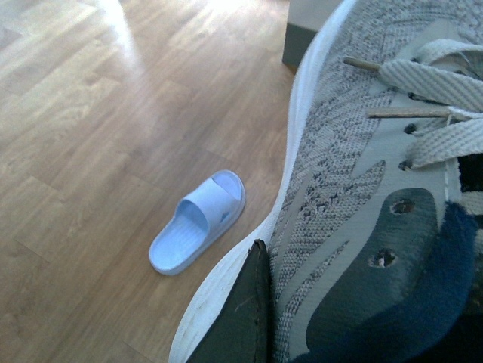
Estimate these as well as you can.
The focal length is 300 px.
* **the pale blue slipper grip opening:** 10 cm.
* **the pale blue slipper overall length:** 23 cm.
